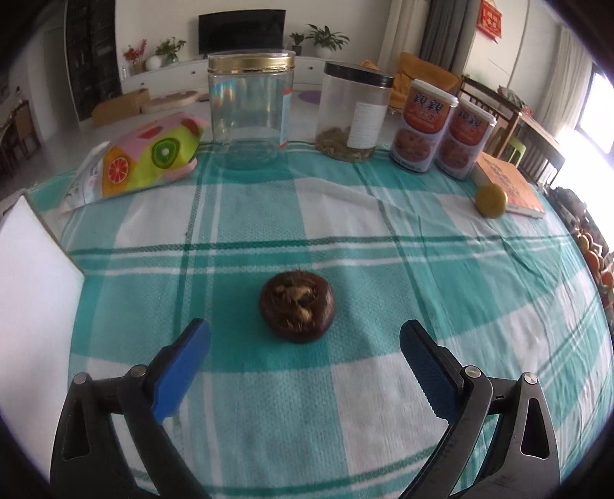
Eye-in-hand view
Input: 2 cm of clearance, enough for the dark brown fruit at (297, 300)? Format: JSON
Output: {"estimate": false}
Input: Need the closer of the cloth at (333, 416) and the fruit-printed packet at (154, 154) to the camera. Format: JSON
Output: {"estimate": "cloth"}
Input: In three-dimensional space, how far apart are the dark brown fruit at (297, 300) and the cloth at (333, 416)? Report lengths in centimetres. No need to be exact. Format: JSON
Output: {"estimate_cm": 7}
